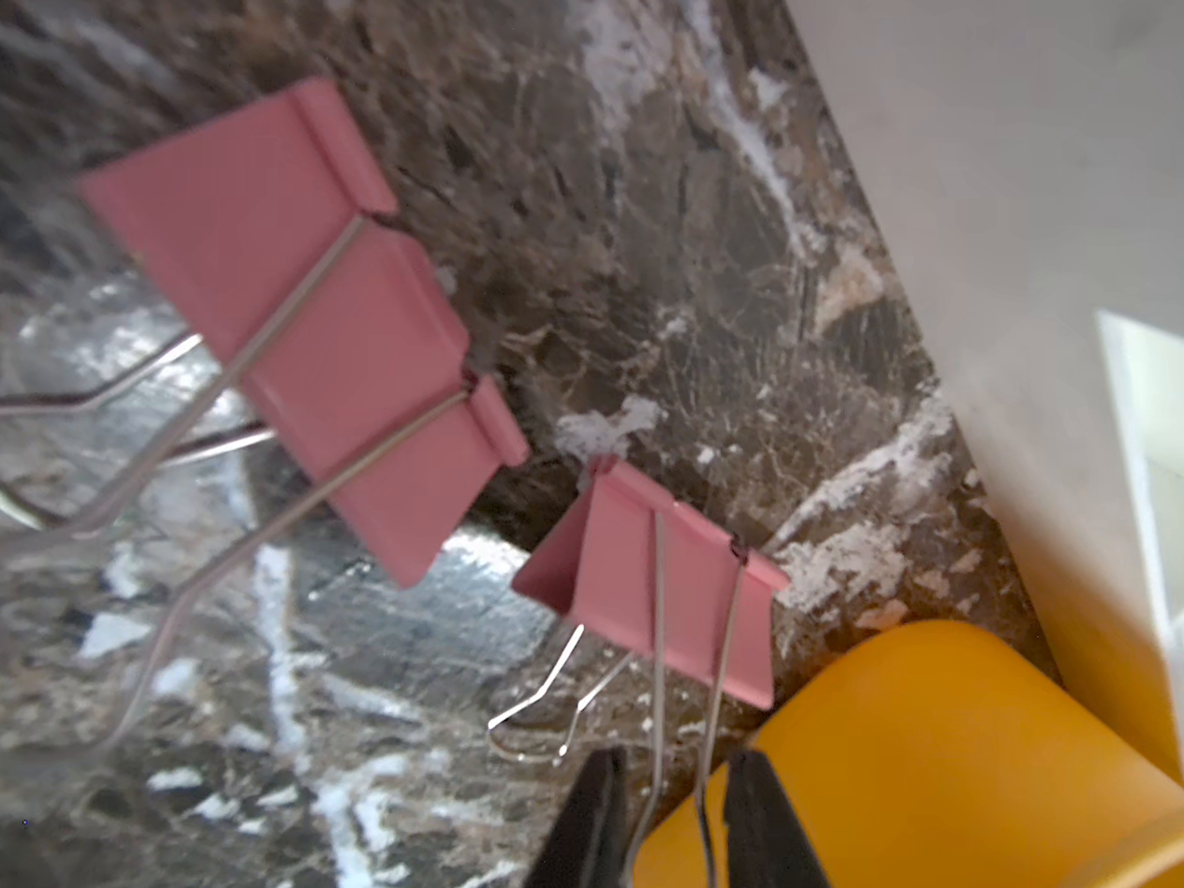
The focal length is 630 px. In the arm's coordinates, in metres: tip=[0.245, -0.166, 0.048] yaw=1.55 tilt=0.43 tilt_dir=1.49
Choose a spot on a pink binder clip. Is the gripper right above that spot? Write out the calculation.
Pink binder clip: at (244, 205)
Spot straight below the gripper: (601, 620)
Offset right in the picture ≈ -0.037 m
Offset up in the picture ≈ 0.078 m
Picture right, in the arm's axes = (cos(yaw), sin(yaw)) = (cos(1.55), sin(1.55)) = (0.021, 1.000)
Picture up, in the arm's axes = (-sin(yaw), cos(yaw)) = (-1.000, 0.021)
Move = offset right * picture right + offset up * picture up = -0.037 * (0.021, 1.000) + 0.078 * (-1.000, 0.021) = (-0.079, -0.035) m
Target = tip + move = (0.245, -0.166) + (-0.079, -0.035) = (0.166, -0.201) m
Distance to move = sqrt((-0.079)^2 + (-0.035)^2) = 0.086 m
Lined up (within 0.02 m)? 0.086 >= 0.02, so no
